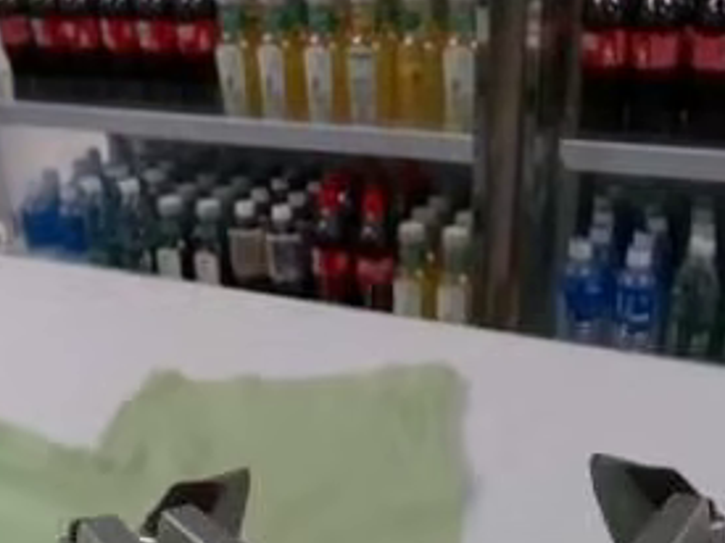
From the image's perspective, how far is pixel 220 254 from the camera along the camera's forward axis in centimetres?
146.4

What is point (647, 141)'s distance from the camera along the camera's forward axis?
1.122m

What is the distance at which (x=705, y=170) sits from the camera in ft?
3.567

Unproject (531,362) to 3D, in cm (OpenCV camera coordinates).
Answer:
(9.5, 5.1, 48.4)

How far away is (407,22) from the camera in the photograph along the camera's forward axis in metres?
1.222

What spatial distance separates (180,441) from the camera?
0.426 m

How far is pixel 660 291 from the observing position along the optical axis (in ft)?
3.907

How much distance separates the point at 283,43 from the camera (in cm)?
129.5

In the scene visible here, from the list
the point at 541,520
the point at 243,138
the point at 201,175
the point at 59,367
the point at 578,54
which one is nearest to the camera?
the point at 541,520

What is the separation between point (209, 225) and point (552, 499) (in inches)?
44.72

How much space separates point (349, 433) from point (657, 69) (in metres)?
0.847

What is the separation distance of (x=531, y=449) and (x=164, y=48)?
3.680 ft

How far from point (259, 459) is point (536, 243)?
0.832 meters

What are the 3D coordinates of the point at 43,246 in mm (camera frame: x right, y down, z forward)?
(-572, -44, 1600)

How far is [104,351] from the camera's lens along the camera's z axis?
1.706 ft

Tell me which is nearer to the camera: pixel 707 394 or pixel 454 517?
pixel 454 517

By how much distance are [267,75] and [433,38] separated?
10.24 inches

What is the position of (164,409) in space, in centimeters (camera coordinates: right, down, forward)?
(-10.1, 7.1, 45.2)

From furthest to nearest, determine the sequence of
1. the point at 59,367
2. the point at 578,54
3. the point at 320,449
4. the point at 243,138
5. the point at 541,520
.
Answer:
the point at 243,138 → the point at 578,54 → the point at 59,367 → the point at 320,449 → the point at 541,520

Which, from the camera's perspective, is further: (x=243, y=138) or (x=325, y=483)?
(x=243, y=138)

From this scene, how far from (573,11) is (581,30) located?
0.026m

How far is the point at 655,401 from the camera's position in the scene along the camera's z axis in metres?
0.442

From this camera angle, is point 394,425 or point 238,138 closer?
point 394,425
